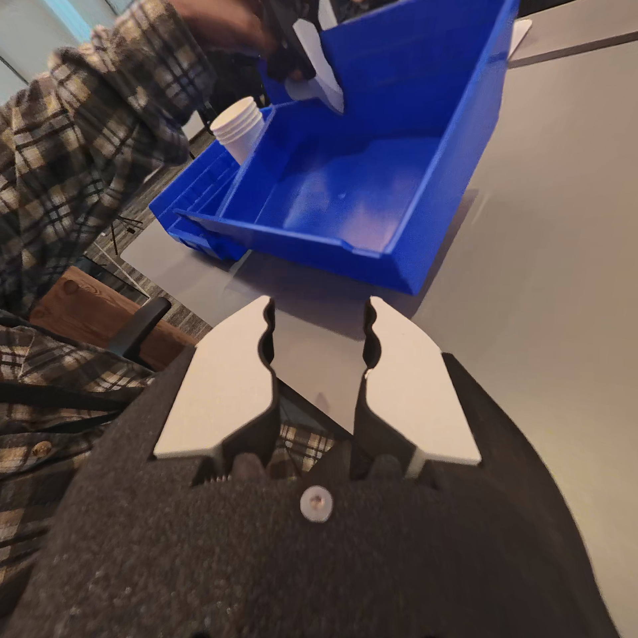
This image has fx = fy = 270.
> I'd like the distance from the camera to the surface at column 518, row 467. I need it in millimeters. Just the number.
60
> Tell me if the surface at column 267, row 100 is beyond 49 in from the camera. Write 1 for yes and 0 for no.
1
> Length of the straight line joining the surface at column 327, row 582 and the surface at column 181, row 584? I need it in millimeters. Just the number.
22
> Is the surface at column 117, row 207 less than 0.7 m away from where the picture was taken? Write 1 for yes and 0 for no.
1
